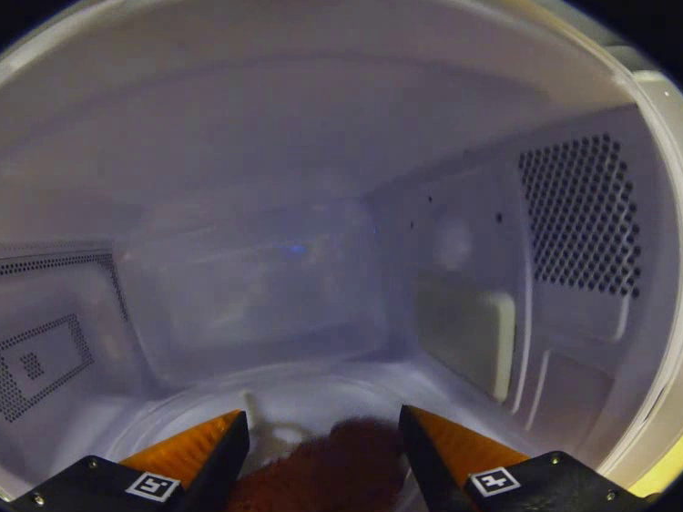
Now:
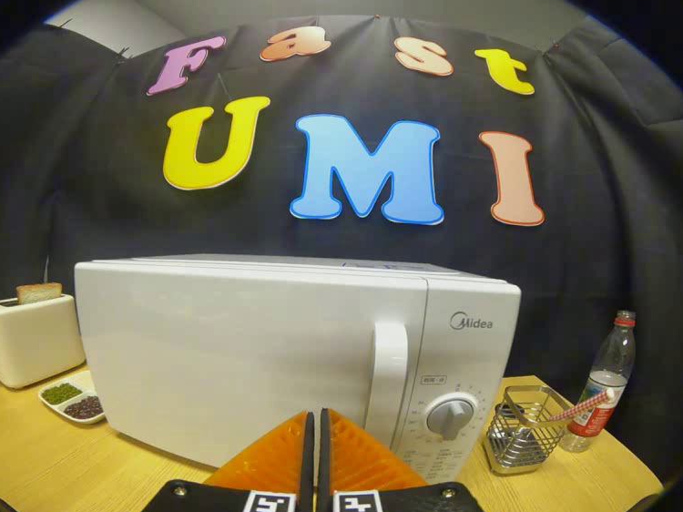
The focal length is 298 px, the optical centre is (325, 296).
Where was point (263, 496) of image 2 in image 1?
on the gripper
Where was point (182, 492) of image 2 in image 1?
on the gripper
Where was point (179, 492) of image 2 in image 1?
on the gripper
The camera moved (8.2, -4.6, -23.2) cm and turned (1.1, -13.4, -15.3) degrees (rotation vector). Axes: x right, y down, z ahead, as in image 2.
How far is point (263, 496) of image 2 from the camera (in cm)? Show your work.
In image 1: it moves with the camera, so can't triangulate
Depth ≈ 6.7 cm
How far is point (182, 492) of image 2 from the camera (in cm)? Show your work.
In image 1: it moves with the camera, so can't triangulate
Depth ≈ 6.2 cm
